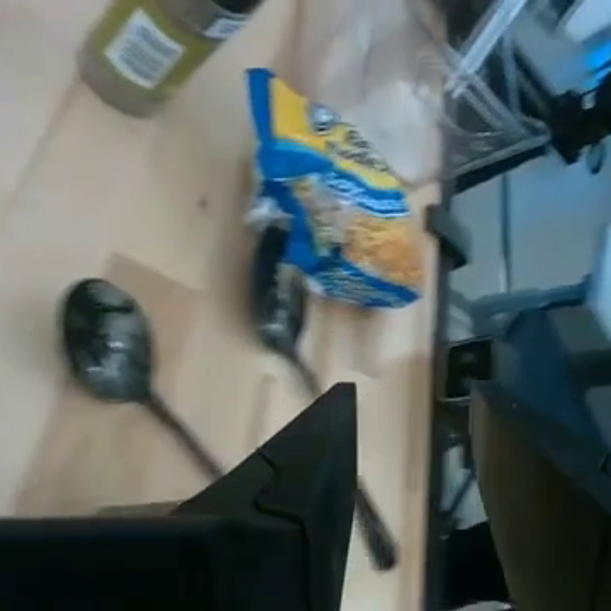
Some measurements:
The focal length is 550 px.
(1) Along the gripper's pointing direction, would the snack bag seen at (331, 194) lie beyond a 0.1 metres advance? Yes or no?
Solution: Yes.
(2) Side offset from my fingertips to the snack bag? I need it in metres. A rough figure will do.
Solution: Approximately 0.03 metres left.
